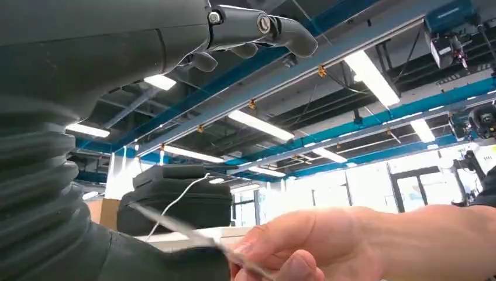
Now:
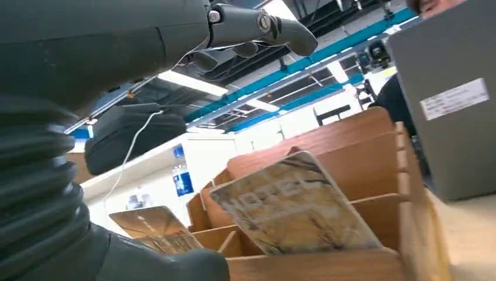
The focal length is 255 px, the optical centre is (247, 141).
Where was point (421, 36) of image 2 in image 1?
out of view
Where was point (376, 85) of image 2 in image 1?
[483, 161]
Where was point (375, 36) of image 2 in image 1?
[477, 96]
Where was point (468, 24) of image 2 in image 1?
out of view
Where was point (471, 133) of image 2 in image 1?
out of view
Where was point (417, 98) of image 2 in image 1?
out of view
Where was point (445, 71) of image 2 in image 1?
out of view
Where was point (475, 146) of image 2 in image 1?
out of view
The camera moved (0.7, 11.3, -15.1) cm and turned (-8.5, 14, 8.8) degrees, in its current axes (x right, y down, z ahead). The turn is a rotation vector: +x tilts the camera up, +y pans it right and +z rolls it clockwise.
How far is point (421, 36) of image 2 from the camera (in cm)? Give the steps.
In image 1: out of view, so can't triangulate
Depth by eye ~ 30.2 cm
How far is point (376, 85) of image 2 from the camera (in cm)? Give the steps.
In image 1: (483, 161)
Lens distortion: small
Without the rotation = (483, 161) rotated by (8.5, -14, -8.8) degrees = (386, 96)
Parallax in y = 96 - 85 = 11 px
Pixels from centre = 96 - 141 = -45 px
Depth = (focal length * move down - pixels from centre * move ahead) / parallax = (255 * 11.3 - (-45) * (-15.1)) / 11 = (2881.5 - 679.5) / 11 = 2202 / 11 = 200.2 cm
